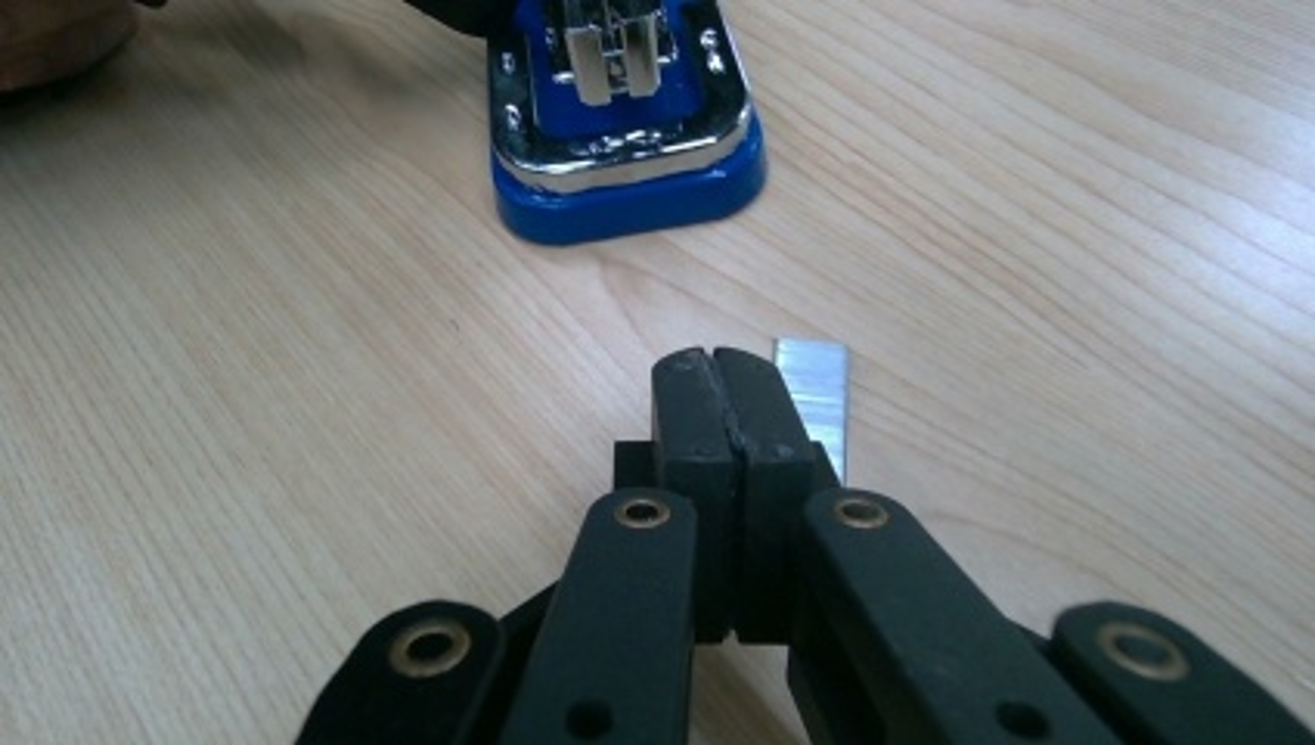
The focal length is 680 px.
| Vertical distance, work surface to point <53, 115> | 0 mm |
